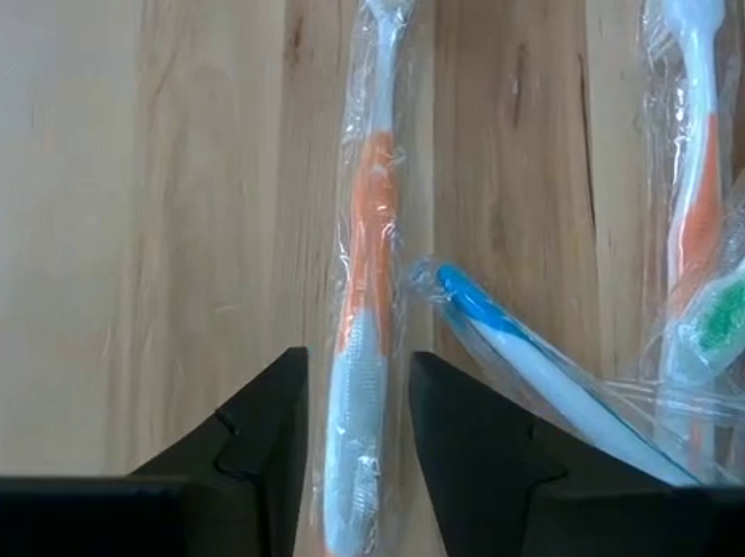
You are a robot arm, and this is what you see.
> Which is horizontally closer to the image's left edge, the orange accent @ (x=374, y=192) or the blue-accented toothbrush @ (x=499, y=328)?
the orange accent
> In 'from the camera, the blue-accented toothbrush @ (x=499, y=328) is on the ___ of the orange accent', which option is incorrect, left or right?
left
